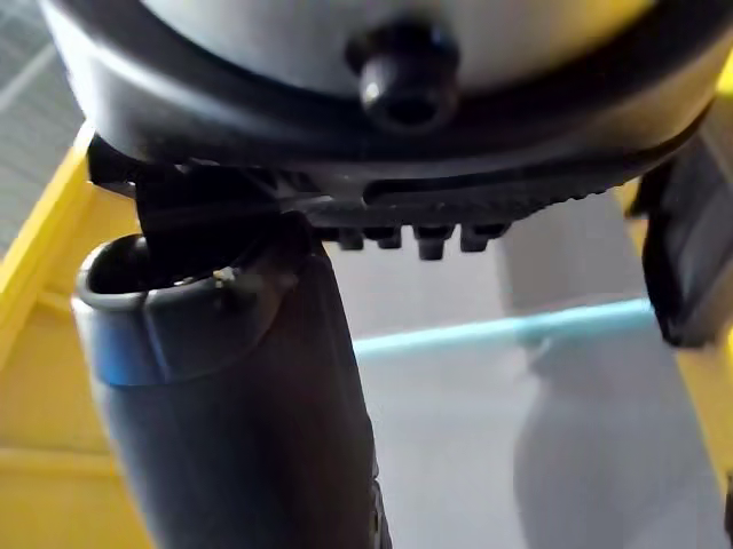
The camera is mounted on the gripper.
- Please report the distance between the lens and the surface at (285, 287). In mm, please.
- 58mm
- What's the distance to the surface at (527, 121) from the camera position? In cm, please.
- 5.6cm
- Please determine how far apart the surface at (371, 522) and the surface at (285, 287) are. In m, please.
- 0.072m
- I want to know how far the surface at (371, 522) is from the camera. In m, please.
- 0.091m
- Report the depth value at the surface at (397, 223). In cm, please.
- 8.5cm
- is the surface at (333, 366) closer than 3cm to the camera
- No
